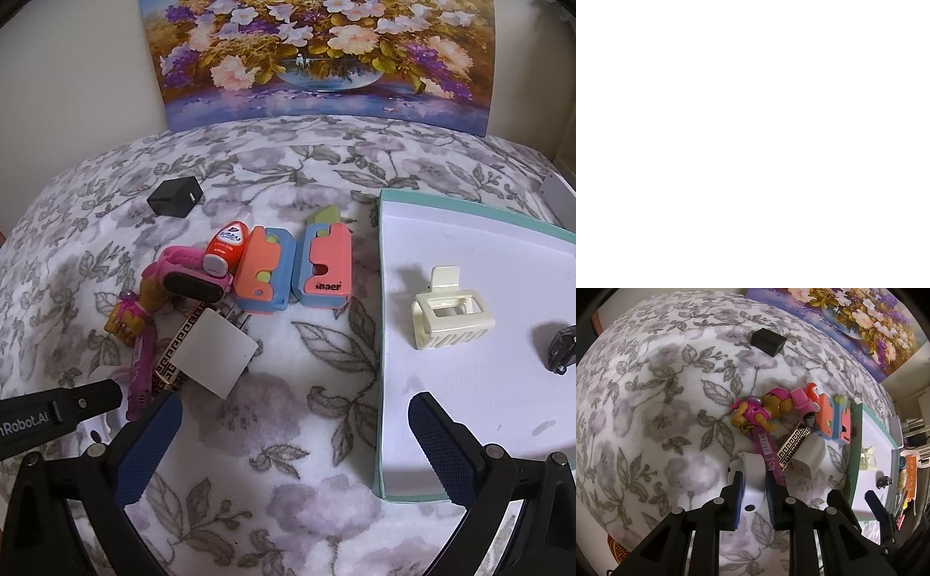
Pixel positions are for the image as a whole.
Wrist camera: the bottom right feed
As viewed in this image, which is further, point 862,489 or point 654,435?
point 862,489

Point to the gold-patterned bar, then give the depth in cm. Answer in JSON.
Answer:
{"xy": [793, 445], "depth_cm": 16.5}

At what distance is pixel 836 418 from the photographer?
0.639ft

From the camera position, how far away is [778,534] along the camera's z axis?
15.2 centimetres

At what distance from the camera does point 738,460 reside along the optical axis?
0.469 feet

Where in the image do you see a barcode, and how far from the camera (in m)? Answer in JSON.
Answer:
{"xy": [768, 452], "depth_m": 0.148}

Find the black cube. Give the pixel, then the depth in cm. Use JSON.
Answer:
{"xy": [767, 342], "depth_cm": 18.1}

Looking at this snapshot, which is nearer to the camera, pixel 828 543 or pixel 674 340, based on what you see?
pixel 828 543

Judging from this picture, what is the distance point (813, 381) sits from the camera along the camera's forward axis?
20.0 centimetres

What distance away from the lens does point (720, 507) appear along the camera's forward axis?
7.3cm

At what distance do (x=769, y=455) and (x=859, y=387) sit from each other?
0.343 m

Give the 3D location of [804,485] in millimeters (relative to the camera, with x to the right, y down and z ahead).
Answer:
(72, 64, 175)

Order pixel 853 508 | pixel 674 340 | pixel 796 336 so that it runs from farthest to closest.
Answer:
pixel 796 336 → pixel 853 508 → pixel 674 340

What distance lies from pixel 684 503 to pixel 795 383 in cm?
23.7

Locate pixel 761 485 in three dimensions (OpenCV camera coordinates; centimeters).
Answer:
(0.8, 3.9, 11.4)

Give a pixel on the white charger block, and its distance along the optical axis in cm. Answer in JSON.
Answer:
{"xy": [808, 459], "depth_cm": 14.3}

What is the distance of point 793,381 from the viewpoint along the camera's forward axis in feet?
0.670

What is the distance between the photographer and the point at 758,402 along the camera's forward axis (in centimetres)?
15.1

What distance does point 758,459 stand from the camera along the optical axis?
128 millimetres

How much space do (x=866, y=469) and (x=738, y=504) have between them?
236 mm

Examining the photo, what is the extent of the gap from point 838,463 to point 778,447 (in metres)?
0.120
